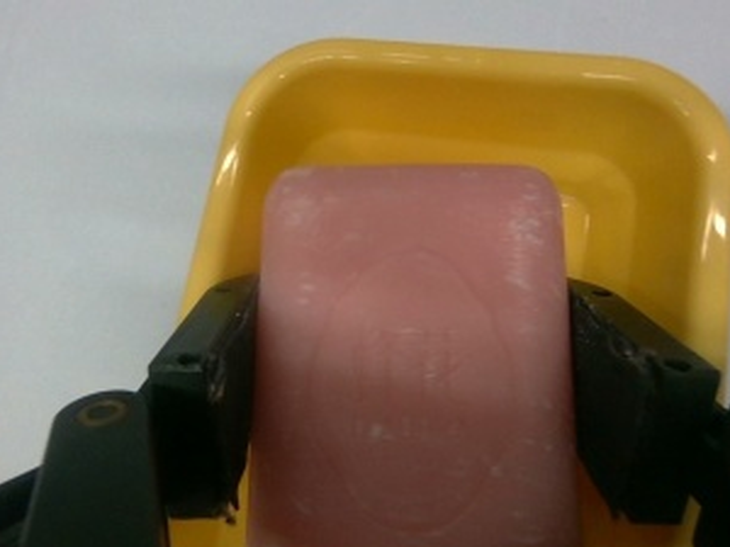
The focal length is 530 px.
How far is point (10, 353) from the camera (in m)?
0.14
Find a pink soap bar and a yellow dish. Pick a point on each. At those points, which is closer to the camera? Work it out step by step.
Pink soap bar: at (412, 482), depth ≈ 7.1 cm
Yellow dish: at (602, 120), depth ≈ 10.3 cm
Compare the depths: 7.1 < 10.3
Closer to the camera: pink soap bar
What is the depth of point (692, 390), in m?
0.07
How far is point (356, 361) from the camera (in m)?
0.07
